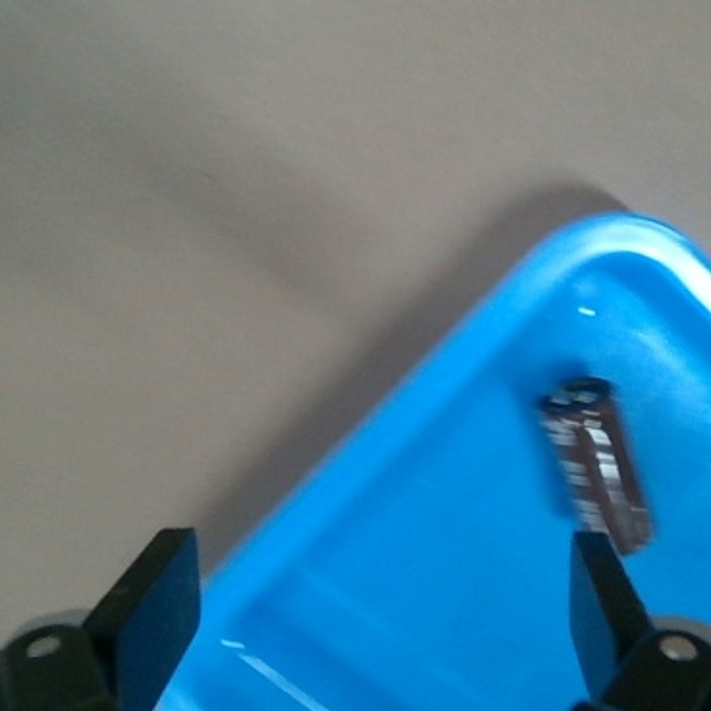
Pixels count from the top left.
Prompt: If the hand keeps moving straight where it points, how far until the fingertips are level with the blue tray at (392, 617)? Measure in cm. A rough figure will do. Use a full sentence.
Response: The forward distance from the fingertips along the approach axis to the blue tray at (392, 617) is 14 centimeters.

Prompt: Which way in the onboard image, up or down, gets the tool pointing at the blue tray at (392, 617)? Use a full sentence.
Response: In the wrist camera image, pointing straight at the blue tray at (392, 617) requires the gripper to move down.

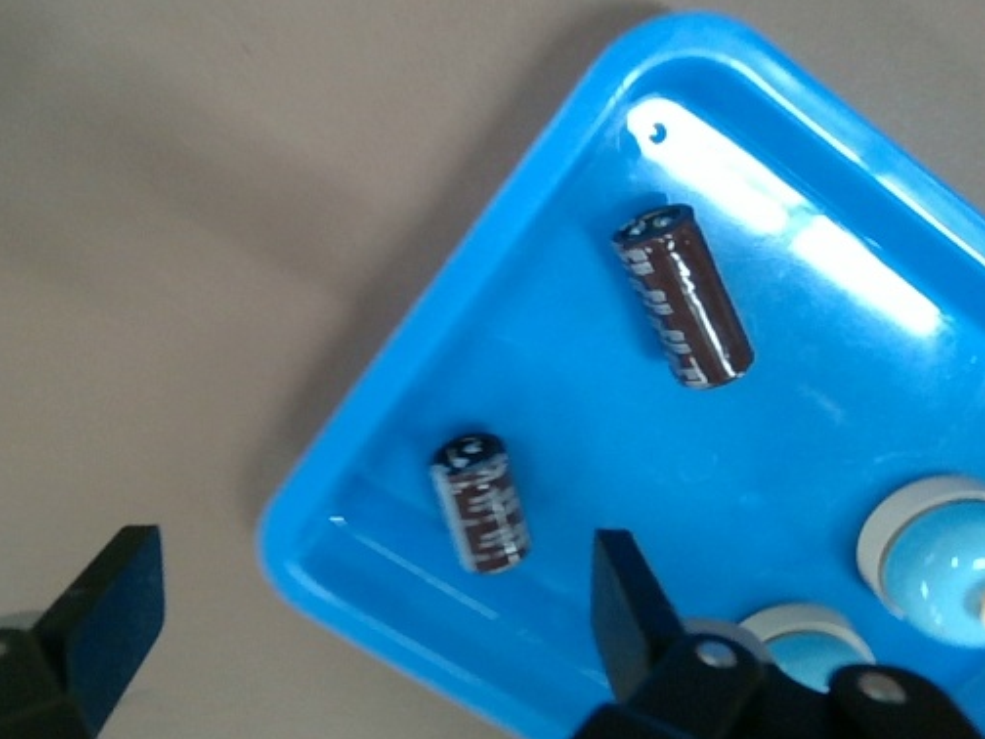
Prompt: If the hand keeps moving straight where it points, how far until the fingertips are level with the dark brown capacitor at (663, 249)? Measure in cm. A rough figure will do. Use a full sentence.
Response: The forward distance from the fingertips along the approach axis to the dark brown capacitor at (663, 249) is 9 centimeters.

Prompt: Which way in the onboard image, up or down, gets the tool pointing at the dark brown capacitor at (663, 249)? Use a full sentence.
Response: In the wrist camera image, pointing straight at the dark brown capacitor at (663, 249) requires the gripper to move up.

